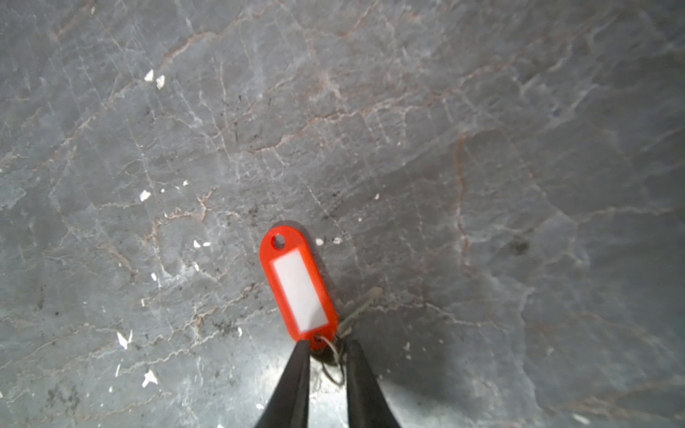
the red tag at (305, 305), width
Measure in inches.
0.9 in
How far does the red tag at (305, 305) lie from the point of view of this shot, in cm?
9.9 cm
